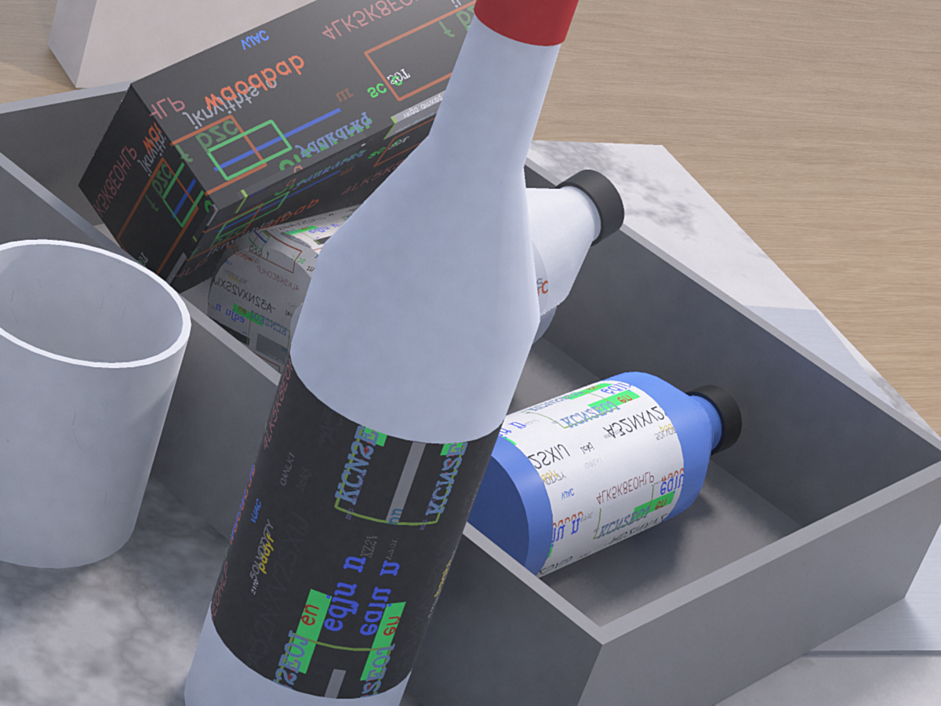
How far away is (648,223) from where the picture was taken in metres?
1.34

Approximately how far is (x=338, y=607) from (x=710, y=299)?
0.34 m

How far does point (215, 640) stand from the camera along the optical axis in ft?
2.88

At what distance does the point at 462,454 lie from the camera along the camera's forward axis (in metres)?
0.82

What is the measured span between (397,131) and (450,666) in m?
0.25

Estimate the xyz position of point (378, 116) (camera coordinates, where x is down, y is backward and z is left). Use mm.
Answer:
(-98, -1041, 38)

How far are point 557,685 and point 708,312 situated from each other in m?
0.28

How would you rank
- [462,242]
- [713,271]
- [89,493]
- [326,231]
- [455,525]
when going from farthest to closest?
1. [713,271]
2. [326,231]
3. [89,493]
4. [455,525]
5. [462,242]

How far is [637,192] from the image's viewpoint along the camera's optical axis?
1.37 meters

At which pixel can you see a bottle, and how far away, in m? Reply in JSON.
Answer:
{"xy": [599, 467], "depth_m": 0.998}

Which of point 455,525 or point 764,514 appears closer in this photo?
point 455,525

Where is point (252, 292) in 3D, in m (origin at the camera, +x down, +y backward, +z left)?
(-0.025, -1.038, 0.090)

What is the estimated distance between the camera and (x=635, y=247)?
114.6 cm

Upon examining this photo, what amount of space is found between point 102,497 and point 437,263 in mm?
212

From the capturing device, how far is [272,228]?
3.393ft

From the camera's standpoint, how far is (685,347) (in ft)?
3.74

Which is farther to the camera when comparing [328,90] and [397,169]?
[328,90]

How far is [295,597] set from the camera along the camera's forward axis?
2.768 feet
